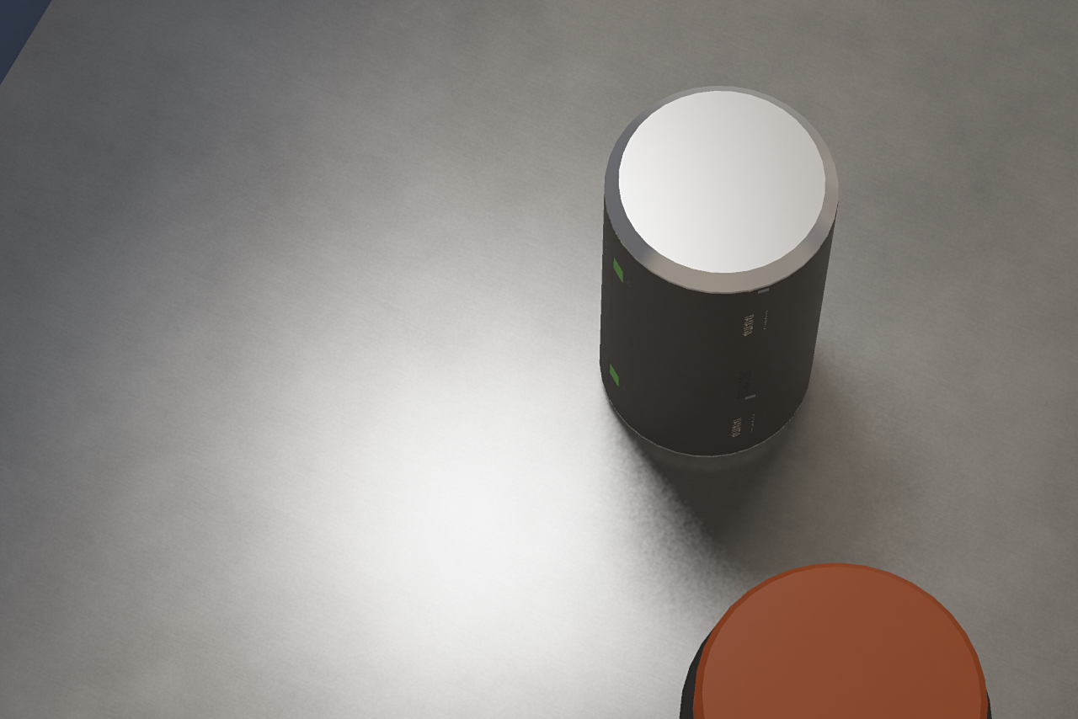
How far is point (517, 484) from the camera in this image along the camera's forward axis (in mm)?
1057

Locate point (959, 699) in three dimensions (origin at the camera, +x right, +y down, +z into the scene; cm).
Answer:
(11.2, 9.0, 91.3)

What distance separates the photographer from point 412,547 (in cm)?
104.8

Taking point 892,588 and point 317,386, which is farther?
point 317,386

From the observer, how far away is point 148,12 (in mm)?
1130

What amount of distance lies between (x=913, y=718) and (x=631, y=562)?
0.16 metres

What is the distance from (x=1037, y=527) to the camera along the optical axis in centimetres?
105.1

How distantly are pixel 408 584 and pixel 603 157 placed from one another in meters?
0.16

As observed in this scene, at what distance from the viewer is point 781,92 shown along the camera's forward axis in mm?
1116

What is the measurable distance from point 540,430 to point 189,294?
0.12m

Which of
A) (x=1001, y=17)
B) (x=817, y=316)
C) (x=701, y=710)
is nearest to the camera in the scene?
(x=701, y=710)

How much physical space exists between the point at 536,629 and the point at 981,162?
21.5cm

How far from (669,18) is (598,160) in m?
0.06

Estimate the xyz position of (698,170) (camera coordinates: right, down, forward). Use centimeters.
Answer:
(4.5, -5.3, 96.5)

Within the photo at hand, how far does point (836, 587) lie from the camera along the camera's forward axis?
927 millimetres

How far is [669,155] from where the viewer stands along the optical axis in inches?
38.09

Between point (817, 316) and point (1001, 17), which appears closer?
point (817, 316)

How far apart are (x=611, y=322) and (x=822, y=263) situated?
7.3cm

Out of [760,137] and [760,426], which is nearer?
[760,137]

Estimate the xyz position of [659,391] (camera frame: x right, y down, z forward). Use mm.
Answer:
(36, 9, 1022)

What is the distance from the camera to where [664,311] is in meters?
0.97

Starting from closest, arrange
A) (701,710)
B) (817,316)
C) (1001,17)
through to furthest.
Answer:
(701,710)
(817,316)
(1001,17)

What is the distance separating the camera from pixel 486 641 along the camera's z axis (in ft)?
3.40
